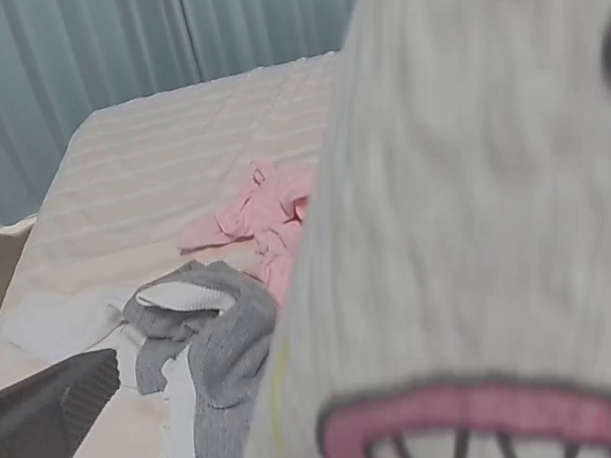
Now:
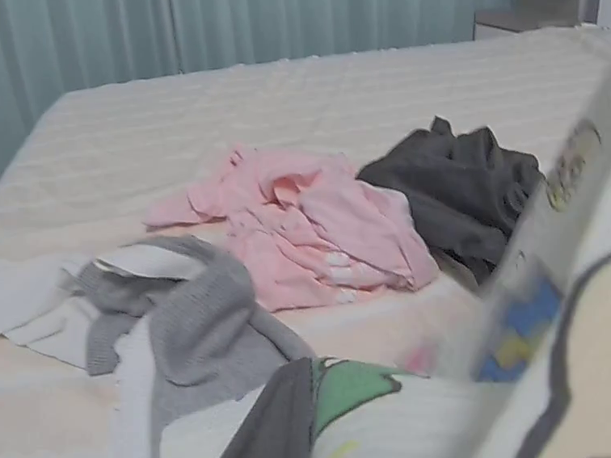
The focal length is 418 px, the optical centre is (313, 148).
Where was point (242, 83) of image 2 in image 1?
[261, 90]
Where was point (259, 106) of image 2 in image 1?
[278, 114]
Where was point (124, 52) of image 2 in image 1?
[145, 67]
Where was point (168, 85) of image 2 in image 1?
[190, 96]
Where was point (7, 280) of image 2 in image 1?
[60, 314]
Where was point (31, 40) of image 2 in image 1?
[54, 63]
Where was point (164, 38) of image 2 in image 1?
[182, 49]
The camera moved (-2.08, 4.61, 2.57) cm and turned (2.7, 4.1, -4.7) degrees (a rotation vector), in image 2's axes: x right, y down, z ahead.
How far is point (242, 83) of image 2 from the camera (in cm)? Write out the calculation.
In image 1: (261, 90)
Lens distortion: small
Corrected for the turn = (261, 90) rotated by (-2.7, -4.1, 4.7) degrees = (235, 104)
Parallax in y = 104 - 83 = 21 px
Pixels from centre = 104 - 148 = -44 px
Depth = (focal length * move down - pixels from centre * move ahead) / parallax = (418 * 4.61 - (-44) * 2.57) / 21 = (1926.98 - (-113.08)) / 21 = 2040.06 / 21 = 97.1 cm
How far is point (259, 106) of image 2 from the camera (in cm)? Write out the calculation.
In image 1: (278, 114)
Lens distortion: small
Corrected for the turn = (278, 114) rotated by (-2.7, -4.1, 4.7) degrees = (250, 130)
Parallax in y = 130 - 106 = 24 px
Pixels from centre = 130 - 148 = -18 px
Depth = (focal length * move down - pixels from centre * move ahead) / parallax = (418 * 4.61 - (-18) * 2.57) / 24 = (1926.98 - (-46.26)) / 24 = 1973.24 / 24 = 82.2 cm
